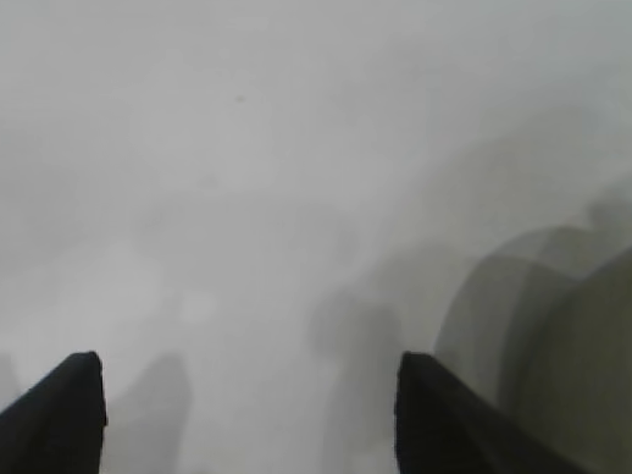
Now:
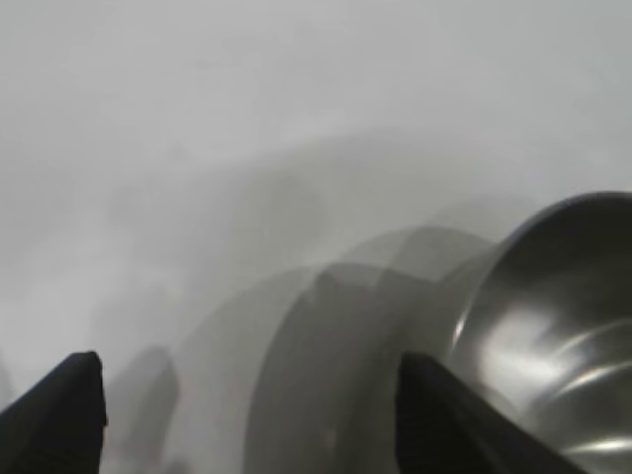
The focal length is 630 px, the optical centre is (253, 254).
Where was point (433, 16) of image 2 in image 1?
[475, 57]
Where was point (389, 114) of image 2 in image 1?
[431, 153]
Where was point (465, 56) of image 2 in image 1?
[507, 96]
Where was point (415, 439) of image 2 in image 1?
on the gripper
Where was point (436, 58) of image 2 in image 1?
[477, 98]
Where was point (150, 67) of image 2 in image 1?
[199, 108]
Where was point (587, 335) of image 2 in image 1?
out of view
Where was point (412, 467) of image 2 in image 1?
on the gripper
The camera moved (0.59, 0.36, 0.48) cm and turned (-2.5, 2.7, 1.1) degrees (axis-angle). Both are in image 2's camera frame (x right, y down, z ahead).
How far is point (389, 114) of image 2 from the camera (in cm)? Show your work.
In image 1: (431, 153)
Lens distortion: small
Without the rotation = (431, 153) rotated by (2.5, -2.7, -1.1) degrees = (398, 123)
Shift in x = 398 - 389 = 9 px, too small to triangulate
Depth ~ 33.0 cm
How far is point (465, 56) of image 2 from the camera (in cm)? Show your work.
In image 1: (507, 96)
Lens distortion: small
Without the rotation = (507, 96) rotated by (2.5, -2.7, -1.1) degrees = (473, 65)
Shift in y = 65 - 56 = 9 px, too small to triangulate
Depth ~ 36.7 cm
